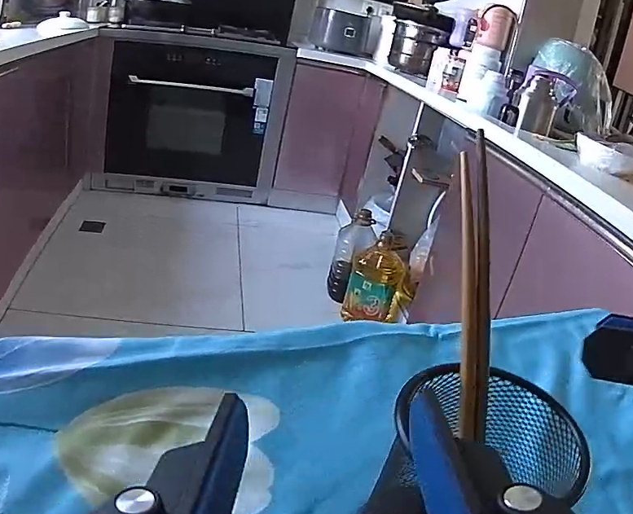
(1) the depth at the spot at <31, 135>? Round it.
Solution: The camera is 141 cm from the spot at <31, 135>.
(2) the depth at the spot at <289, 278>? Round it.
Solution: The camera is 191 cm from the spot at <289, 278>.
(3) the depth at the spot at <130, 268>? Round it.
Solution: The camera is 175 cm from the spot at <130, 268>.
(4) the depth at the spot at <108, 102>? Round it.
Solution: The camera is 207 cm from the spot at <108, 102>.
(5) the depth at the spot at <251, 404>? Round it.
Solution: The camera is 30 cm from the spot at <251, 404>.
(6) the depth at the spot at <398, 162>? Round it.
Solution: The camera is 187 cm from the spot at <398, 162>.
